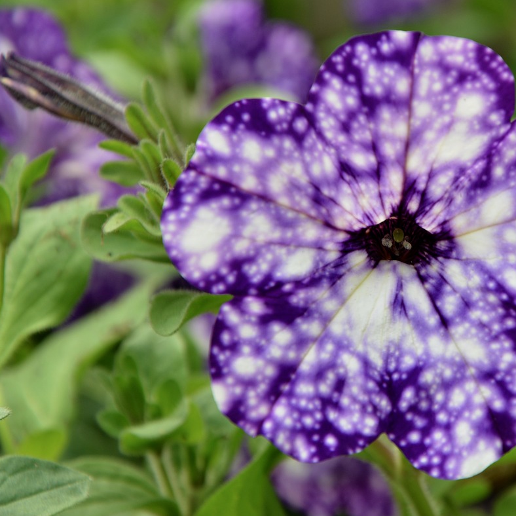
| the fuzzy green leaf at x=117, y=241 z distance from camera | 0.20 m |
